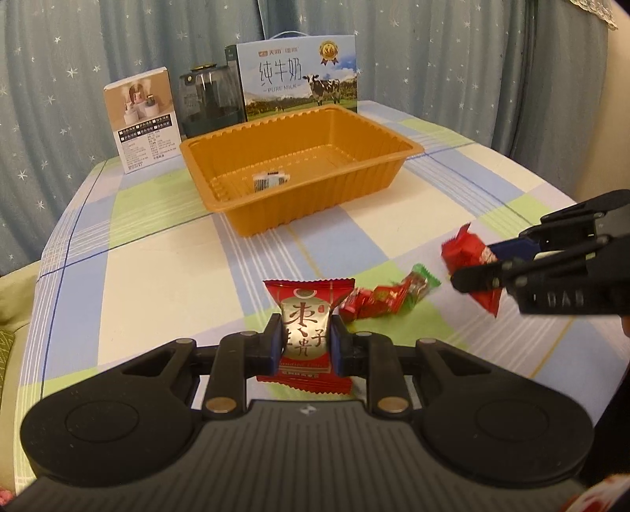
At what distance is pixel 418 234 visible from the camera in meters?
0.309

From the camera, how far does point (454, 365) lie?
78 millimetres

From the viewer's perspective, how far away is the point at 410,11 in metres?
0.686

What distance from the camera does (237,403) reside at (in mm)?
61

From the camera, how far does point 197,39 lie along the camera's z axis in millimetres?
602

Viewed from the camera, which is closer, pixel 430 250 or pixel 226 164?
pixel 430 250

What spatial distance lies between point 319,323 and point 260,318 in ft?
0.363

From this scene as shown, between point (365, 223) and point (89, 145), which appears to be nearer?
point (365, 223)

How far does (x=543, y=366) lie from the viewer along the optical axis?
16.8cm

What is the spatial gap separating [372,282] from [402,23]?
0.915 metres

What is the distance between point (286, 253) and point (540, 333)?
0.860 ft

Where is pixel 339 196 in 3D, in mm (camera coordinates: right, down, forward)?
(39, -62, 344)

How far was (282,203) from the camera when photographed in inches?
11.83

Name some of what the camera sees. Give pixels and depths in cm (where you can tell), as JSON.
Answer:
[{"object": "orange tray", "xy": [236, 213], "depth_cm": 27.9}, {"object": "dark glass pot", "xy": [209, 99]}, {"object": "white product box", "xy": [142, 118], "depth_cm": 46.0}, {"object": "red jujube snack pack", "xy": [307, 311], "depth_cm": 14.4}, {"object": "blue milk carton", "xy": [299, 79], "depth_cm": 55.4}]

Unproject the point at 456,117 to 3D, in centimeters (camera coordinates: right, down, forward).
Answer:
(65.5, -57.2, 106.7)

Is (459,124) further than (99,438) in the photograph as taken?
Yes

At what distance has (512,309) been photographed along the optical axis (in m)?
0.217

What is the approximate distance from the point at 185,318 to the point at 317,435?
0.718 feet
